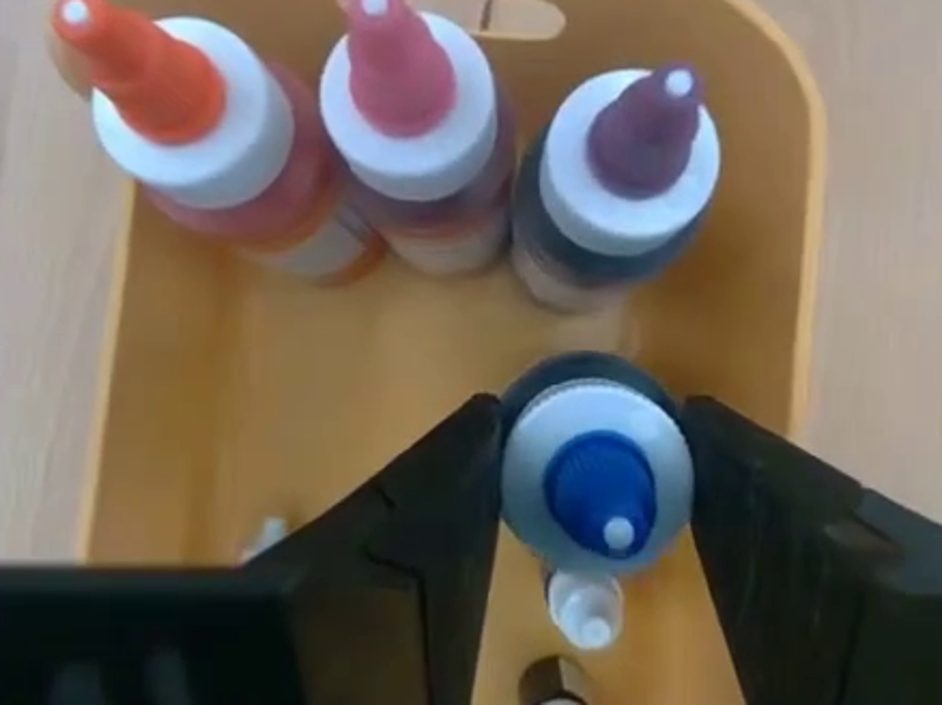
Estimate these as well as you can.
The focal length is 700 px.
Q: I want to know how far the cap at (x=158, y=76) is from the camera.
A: ~9.4 cm.
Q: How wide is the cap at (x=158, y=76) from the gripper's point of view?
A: ~1.2 cm.
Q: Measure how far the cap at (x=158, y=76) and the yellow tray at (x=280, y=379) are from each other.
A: ~11.8 cm.
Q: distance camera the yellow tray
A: ~19.9 cm.
